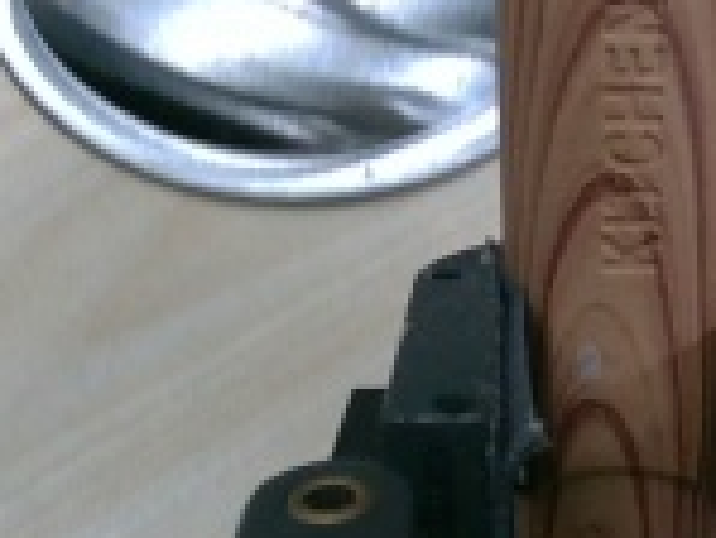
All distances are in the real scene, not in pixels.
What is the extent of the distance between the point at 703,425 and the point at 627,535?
0.01 meters

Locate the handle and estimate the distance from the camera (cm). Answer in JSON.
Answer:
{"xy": [627, 141], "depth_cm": 8.9}

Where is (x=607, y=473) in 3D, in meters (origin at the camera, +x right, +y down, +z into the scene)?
(0.024, 0.019, 0.096)

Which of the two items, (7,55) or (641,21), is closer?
(641,21)

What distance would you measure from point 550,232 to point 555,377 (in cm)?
1.4

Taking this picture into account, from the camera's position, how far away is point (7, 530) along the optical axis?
209 mm

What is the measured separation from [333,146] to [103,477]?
0.267 feet

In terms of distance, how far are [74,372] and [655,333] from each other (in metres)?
0.15

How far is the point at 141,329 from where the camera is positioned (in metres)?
0.22

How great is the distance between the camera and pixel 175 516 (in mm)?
207

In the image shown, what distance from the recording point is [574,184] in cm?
9.1

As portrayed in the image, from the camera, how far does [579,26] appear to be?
8.8 cm

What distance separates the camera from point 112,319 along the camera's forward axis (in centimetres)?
22.2

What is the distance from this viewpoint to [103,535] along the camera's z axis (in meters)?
0.21

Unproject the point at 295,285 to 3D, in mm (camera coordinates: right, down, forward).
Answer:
(-12, 3, 223)

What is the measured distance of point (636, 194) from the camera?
0.09 metres

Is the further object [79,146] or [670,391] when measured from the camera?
[79,146]
